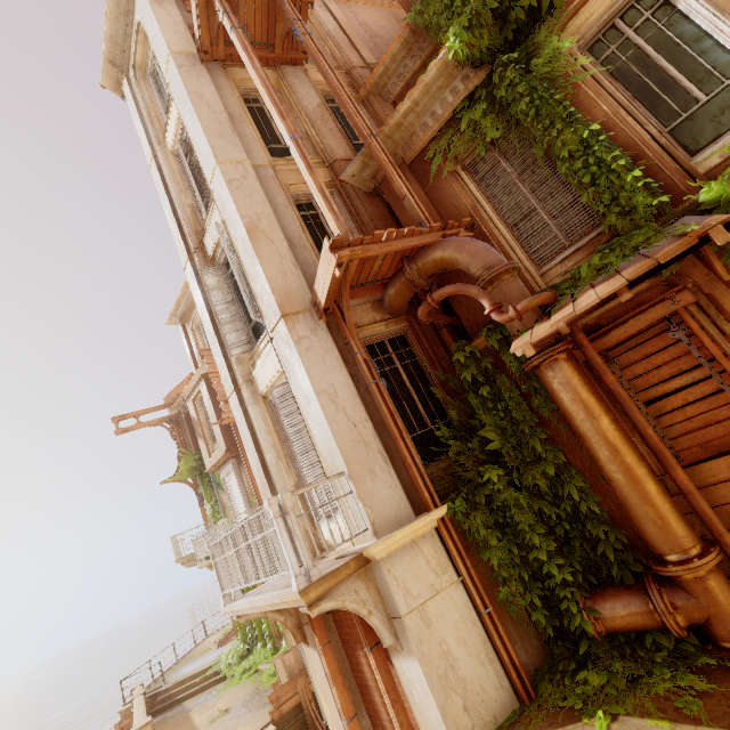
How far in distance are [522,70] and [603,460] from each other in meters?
6.14

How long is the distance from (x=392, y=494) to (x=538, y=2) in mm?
7849

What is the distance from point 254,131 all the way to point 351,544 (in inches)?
360

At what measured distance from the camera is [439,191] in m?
6.98

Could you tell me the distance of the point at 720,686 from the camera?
11.8 feet

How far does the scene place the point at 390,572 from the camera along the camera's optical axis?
4.87 m

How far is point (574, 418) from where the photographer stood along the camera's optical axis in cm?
482

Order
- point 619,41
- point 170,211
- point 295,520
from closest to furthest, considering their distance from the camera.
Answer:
point 295,520 < point 619,41 < point 170,211

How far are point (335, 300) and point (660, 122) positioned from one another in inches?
214

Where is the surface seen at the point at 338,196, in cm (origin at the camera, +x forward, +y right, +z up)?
(854, -63, 394)

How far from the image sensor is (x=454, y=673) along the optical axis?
455 centimetres

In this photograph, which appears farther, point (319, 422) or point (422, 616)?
point (319, 422)

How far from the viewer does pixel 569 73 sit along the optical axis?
219 inches

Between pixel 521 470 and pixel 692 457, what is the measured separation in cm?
215

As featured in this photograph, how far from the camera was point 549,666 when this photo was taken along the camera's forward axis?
482 cm

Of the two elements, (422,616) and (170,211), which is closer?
(422,616)

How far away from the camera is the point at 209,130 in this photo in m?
7.86

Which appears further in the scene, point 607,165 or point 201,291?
point 201,291

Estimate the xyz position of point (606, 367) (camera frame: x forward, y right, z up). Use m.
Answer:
(4.79, 3.16, -0.04)

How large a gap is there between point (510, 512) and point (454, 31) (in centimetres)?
763

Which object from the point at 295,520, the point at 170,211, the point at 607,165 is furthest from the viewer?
the point at 170,211

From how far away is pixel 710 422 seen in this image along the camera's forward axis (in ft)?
15.7

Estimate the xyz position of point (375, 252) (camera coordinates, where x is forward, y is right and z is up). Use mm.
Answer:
(5609, 167, 1727)
